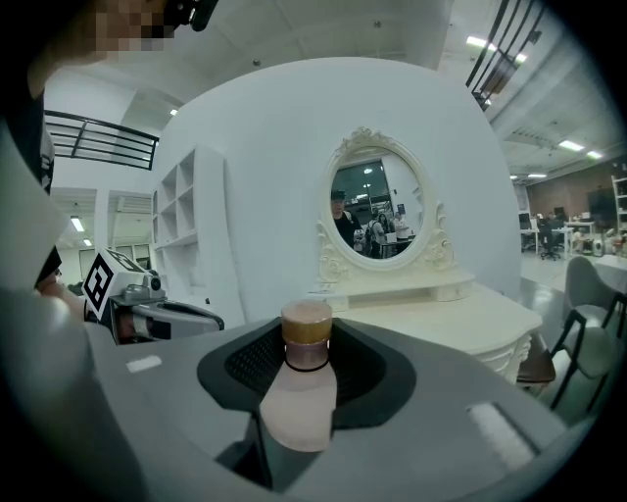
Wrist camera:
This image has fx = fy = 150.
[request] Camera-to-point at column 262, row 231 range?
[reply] 90.2 centimetres
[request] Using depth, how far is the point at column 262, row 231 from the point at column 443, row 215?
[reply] 98.2 centimetres
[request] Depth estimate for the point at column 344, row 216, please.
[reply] 72.7 centimetres
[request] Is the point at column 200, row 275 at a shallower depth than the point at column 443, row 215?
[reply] nope
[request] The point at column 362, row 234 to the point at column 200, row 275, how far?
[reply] 135.3 centimetres
